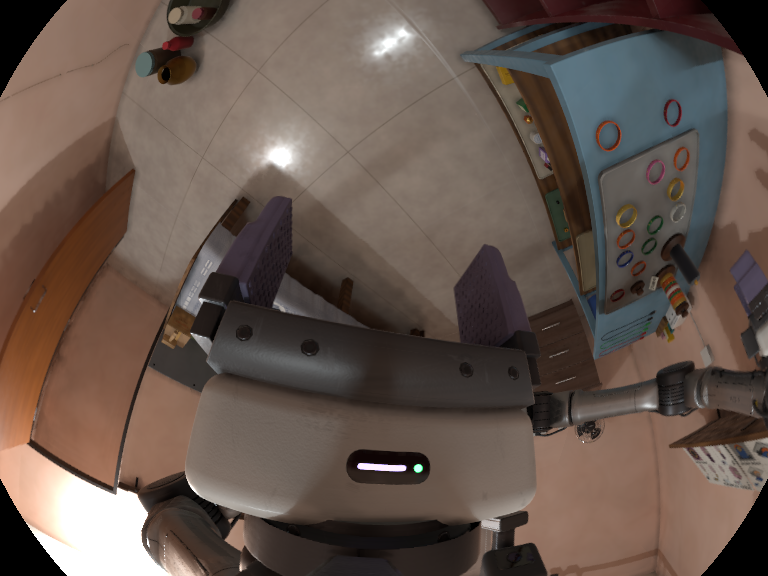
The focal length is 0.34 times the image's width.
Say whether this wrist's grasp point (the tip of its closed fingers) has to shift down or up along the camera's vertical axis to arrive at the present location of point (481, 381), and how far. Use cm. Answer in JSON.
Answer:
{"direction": "down", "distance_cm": 4.7}

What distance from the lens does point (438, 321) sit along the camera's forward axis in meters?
2.194

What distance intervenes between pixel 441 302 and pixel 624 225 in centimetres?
160.6

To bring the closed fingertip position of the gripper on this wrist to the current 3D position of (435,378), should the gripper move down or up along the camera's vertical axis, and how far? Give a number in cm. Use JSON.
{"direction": "down", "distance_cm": 4.5}

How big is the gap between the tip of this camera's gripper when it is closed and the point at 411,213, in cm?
130.1

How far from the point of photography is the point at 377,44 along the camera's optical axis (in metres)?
0.696

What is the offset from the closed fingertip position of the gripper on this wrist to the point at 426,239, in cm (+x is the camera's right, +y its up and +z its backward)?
(25.2, 26.7, -137.1)

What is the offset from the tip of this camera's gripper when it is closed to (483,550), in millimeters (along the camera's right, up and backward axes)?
(203, -556, -171)

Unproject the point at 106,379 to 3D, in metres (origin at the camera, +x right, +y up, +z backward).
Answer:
(-2.907, -0.958, -1.439)

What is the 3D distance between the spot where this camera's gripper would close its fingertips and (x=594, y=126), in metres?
0.459

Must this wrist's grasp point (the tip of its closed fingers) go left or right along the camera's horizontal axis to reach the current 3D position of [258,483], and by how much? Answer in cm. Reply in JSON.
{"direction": "left", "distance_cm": 2.6}

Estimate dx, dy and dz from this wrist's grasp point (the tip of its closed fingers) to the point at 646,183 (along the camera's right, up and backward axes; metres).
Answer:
(0.556, 0.201, -0.180)

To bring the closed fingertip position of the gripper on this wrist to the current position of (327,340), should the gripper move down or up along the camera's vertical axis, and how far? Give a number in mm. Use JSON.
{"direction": "down", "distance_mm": 34}

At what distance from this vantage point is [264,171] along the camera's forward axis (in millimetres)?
1169

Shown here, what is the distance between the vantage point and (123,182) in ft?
3.128

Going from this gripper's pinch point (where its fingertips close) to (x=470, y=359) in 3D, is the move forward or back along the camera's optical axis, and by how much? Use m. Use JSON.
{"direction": "back", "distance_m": 0.059}

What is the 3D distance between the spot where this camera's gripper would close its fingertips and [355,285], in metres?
1.752

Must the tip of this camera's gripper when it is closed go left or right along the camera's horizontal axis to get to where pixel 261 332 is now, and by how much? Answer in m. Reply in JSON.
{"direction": "left", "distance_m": 0.031}

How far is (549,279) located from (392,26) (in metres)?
1.880

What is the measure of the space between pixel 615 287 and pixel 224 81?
174.5cm
